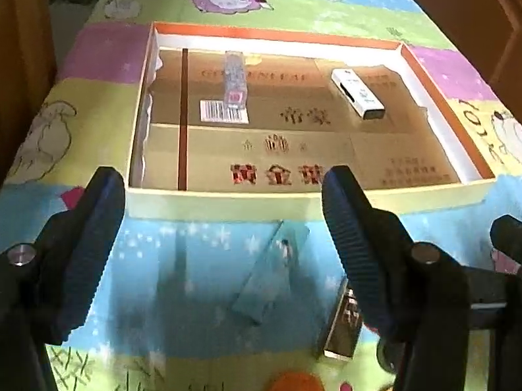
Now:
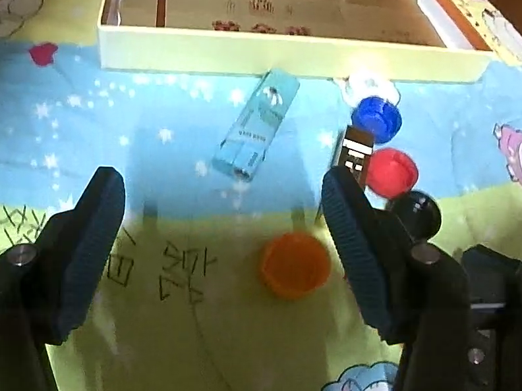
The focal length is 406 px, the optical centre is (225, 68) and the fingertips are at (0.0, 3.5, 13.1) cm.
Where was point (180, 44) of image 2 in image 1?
[202, 203]
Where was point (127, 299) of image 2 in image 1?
out of view
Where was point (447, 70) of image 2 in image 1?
[451, 199]
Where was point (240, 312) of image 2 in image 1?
out of view
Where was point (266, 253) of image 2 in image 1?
[272, 387]
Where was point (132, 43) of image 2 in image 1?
[157, 202]
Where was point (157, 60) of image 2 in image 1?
[180, 213]
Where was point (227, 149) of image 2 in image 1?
[241, 301]
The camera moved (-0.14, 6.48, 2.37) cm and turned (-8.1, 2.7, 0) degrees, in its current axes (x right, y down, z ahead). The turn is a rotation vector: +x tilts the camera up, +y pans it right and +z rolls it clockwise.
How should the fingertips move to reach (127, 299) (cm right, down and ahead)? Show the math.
In image 1: out of view, so can't triangulate
Estimated depth ≈ 14.4 cm
Right of the camera ≈ -4.1 cm
Down from the camera ≈ 9.5 cm
Offset = (right, down, depth) - fingertips = (-4.1, 9.5, 14.4) - (0.0, 3.5, 13.1) = (-4.1, 6.0, 1.3) cm
Between the fingers? no
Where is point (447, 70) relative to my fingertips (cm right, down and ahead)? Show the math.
In image 1: (451, 199)
Lens distortion: too large to triangulate
Estimated depth ≈ 27.9 cm
Right of the camera ≈ 17.0 cm
Down from the camera ≈ 0.2 cm
Offset = (right, down, depth) - fingertips = (17.0, 0.2, 27.9) - (0.0, 3.5, 13.1) = (17.0, -3.3, 14.8) cm
Between the fingers? no
